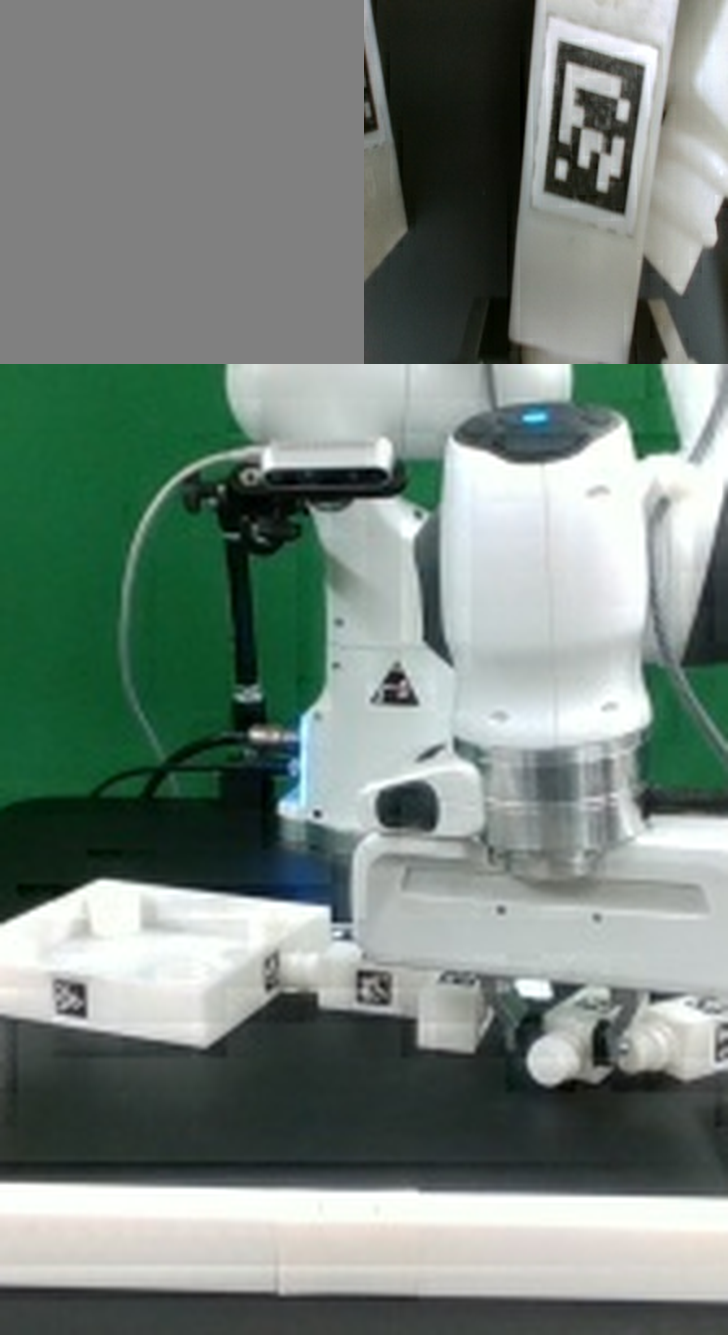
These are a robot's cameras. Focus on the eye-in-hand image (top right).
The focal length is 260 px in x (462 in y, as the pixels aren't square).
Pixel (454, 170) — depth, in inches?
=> That's 3.5 in.
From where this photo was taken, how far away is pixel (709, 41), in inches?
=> 2.4 in, roughly.
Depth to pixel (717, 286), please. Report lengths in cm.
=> 9.8 cm or so.
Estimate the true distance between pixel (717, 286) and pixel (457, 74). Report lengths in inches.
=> Roughly 4.1 in.
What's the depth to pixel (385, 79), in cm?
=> 8.4 cm from the camera.
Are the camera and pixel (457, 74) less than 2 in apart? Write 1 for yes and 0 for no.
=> 0
